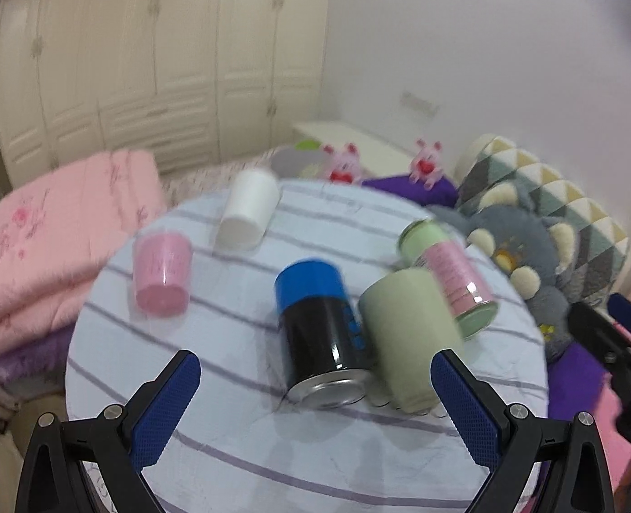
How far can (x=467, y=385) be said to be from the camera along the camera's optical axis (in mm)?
77

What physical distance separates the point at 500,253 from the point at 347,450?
0.741 meters

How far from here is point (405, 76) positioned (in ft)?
3.941

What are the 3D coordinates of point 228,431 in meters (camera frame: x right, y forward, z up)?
(-0.066, 0.174, -0.132)

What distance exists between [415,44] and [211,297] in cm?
151.2

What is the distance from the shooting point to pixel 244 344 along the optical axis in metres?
0.238

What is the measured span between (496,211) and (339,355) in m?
0.797

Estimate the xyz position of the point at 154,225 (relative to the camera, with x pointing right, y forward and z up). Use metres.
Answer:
(-0.234, 0.355, 0.048)

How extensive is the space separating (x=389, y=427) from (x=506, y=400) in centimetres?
13.1

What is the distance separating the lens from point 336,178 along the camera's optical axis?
0.690 meters

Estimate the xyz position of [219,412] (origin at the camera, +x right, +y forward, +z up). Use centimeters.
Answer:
(-7.6, 18.5, -12.2)

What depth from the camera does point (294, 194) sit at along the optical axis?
43.9cm

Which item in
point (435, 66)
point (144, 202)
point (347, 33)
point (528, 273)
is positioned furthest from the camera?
point (347, 33)

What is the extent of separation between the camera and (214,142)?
1742 millimetres

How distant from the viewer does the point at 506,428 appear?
5.4 cm

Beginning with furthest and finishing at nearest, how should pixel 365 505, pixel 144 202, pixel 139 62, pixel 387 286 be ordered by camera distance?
pixel 139 62
pixel 144 202
pixel 387 286
pixel 365 505

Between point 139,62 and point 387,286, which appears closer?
point 387,286

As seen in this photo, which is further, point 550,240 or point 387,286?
point 550,240

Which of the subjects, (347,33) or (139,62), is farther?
(347,33)

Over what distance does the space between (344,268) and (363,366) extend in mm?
160

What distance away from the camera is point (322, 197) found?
44.3cm

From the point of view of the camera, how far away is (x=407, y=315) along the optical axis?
0.655ft

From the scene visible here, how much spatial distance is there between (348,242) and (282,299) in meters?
0.160
